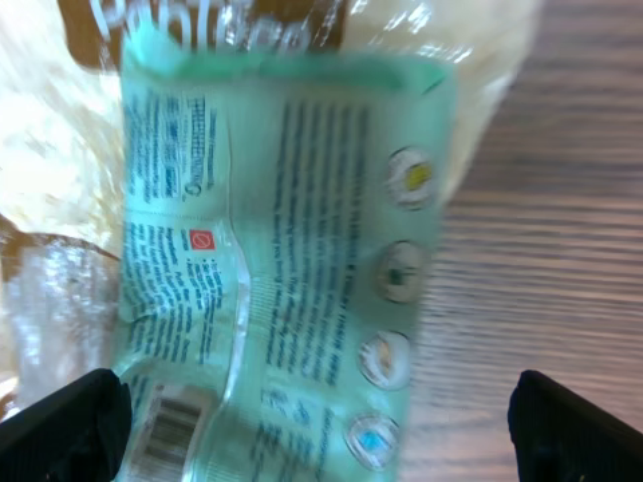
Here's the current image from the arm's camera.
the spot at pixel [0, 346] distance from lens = 0.128 meters
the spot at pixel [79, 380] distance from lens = 0.082 meters
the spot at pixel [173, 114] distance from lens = 0.091 meters
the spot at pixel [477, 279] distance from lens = 0.136 meters
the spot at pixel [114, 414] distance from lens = 0.089 meters
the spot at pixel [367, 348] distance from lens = 0.094 meters
